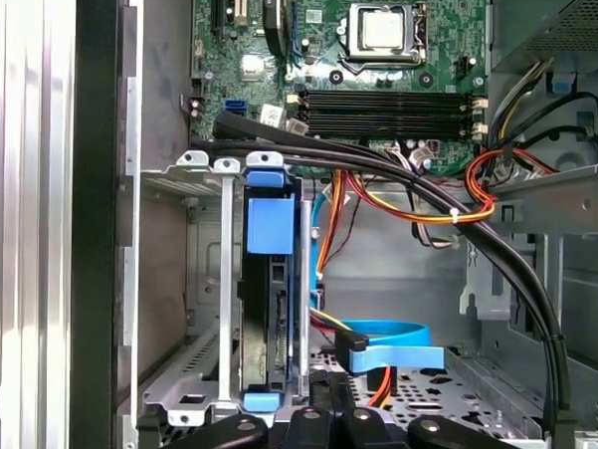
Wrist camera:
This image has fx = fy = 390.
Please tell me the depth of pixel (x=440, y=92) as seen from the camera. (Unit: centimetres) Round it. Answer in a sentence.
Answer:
Measured from the camera, pixel (x=440, y=92) is 32 cm away.
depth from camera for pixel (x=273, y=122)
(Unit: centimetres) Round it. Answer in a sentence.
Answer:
Pixel (x=273, y=122) has a depth from the camera of 26 cm.
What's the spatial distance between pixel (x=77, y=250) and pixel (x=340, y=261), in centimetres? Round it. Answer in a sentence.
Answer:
Taking depth into account, pixel (x=77, y=250) and pixel (x=340, y=261) are 22 cm apart.
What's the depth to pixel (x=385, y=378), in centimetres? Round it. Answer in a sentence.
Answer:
Along the camera's viewing axis, pixel (x=385, y=378) is 18 cm out.
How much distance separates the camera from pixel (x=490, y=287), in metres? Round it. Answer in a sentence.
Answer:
Seen from the camera, pixel (x=490, y=287) lies at a depth of 0.28 m.
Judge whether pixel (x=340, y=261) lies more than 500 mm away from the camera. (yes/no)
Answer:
No
